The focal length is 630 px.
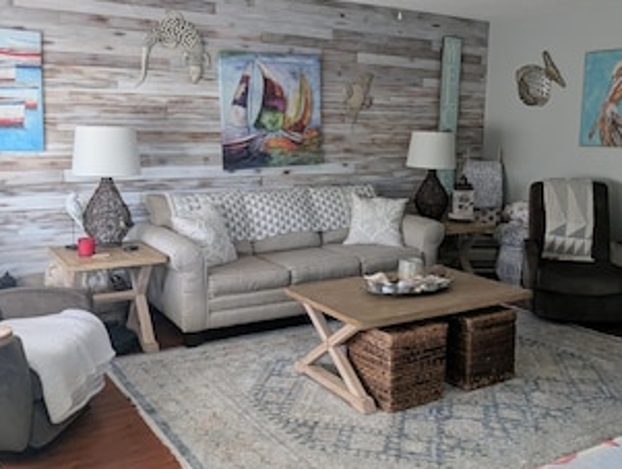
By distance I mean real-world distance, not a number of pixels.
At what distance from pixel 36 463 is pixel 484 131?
492 centimetres

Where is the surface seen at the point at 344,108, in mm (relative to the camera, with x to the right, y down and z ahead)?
(274, -1064, 5262)

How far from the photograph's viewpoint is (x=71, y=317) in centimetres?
305

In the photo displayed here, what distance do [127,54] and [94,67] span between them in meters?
0.24

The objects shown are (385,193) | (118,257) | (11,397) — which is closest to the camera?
(11,397)

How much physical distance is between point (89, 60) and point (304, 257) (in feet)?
6.42

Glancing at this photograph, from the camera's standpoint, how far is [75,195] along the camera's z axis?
4.16m

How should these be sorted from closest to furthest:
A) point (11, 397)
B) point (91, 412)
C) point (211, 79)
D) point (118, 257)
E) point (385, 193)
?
point (11, 397) → point (91, 412) → point (118, 257) → point (211, 79) → point (385, 193)

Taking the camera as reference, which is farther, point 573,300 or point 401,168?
point 401,168

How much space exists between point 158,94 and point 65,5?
806 mm

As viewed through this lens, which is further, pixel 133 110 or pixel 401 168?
pixel 401 168

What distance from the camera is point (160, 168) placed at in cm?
452

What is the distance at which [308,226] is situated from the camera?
190 inches

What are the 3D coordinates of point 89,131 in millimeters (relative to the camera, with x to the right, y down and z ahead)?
(-1322, -618, 3720)

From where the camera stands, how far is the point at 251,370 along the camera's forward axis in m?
3.49

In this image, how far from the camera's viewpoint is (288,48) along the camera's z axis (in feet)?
16.1

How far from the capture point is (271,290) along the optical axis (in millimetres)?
4068

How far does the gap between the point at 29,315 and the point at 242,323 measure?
1.35m

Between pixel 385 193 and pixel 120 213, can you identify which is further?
pixel 385 193

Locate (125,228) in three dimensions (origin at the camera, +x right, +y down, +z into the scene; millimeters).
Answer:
(-1208, -42, 4044)

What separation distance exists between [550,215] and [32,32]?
3855 millimetres

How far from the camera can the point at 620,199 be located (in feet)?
16.1

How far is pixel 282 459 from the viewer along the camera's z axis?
8.48ft
